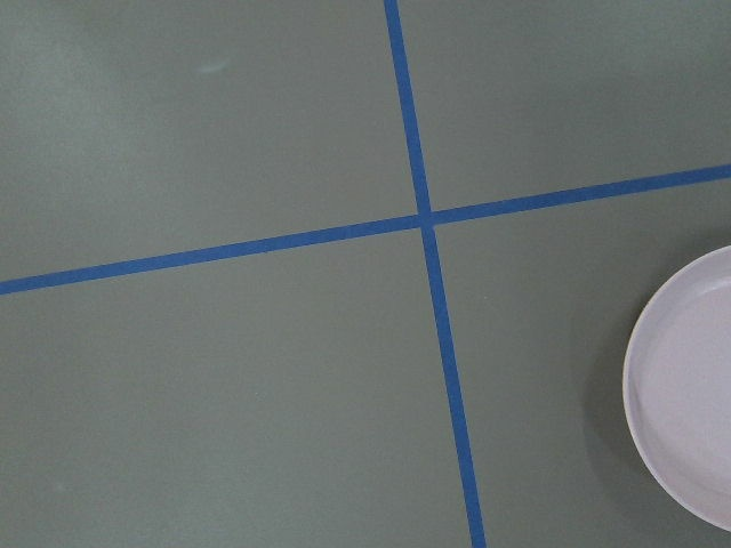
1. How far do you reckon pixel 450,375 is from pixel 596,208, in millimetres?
163 mm
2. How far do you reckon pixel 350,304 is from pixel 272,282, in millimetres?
61 mm
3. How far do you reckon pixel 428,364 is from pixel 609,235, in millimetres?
163 mm
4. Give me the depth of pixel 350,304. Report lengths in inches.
15.6 in
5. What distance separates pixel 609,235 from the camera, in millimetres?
389 mm
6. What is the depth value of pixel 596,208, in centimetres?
39.1 cm
